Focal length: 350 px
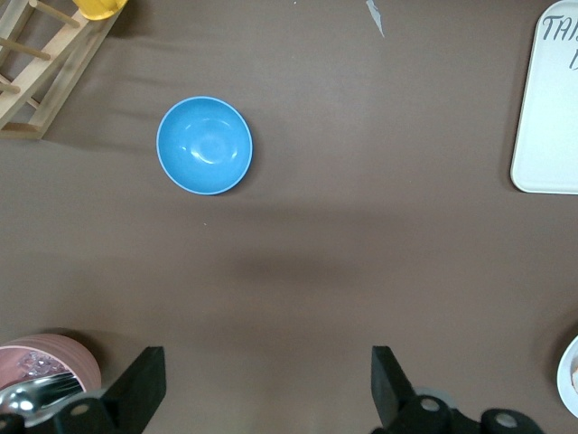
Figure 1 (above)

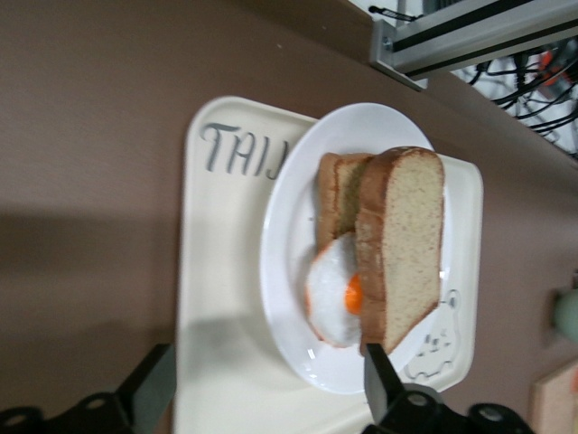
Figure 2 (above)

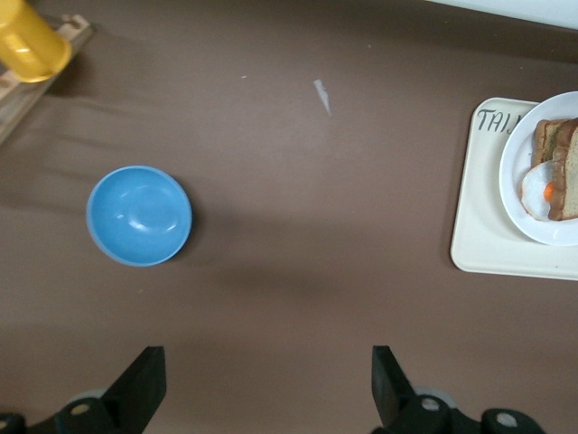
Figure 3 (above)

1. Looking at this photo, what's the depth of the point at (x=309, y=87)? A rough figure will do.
51 cm.
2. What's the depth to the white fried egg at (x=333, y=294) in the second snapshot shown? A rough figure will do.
25 cm.
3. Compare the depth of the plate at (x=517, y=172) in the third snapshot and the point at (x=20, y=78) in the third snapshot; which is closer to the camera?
The point at (x=20, y=78) in the third snapshot.
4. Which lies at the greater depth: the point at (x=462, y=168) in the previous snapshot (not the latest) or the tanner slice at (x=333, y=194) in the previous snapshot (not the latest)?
The point at (x=462, y=168) in the previous snapshot (not the latest).
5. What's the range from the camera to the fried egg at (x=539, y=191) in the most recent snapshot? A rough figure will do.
51 cm.
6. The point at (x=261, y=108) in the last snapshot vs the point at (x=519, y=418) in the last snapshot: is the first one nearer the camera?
No.
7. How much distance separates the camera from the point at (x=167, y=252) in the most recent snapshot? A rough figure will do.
49 cm.
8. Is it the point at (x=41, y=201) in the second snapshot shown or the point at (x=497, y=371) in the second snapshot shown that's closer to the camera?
The point at (x=41, y=201) in the second snapshot shown.
